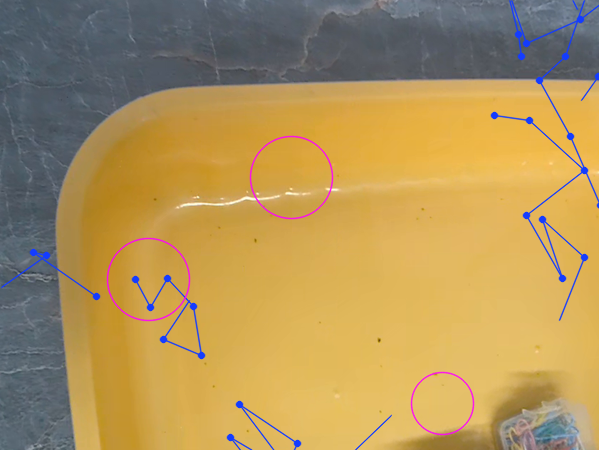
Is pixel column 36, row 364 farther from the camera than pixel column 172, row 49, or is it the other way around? pixel column 172, row 49
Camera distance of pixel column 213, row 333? 23.7 centimetres
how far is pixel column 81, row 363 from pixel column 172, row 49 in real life 16.7 centimetres
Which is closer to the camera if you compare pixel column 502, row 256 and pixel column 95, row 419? pixel column 95, row 419
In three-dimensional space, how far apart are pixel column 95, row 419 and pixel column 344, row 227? 15.2 centimetres
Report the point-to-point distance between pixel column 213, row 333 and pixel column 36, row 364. 8.0 centimetres
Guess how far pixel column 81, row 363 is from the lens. 16.1 centimetres
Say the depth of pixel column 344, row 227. 26.3 centimetres
